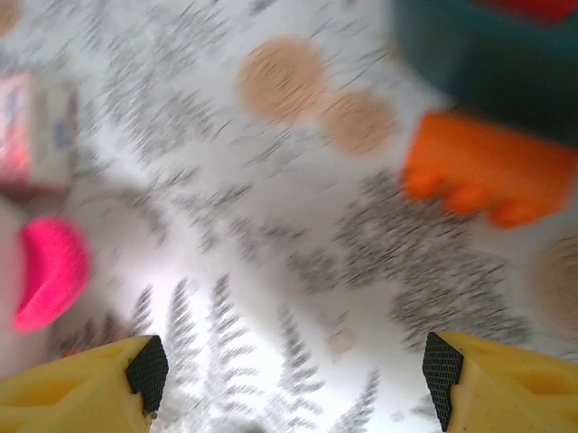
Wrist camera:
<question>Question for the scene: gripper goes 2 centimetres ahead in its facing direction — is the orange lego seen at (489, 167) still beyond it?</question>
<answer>Yes</answer>
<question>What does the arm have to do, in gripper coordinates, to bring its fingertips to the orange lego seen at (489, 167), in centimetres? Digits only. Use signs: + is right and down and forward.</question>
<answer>6.0, -4.0, 3.4</answer>
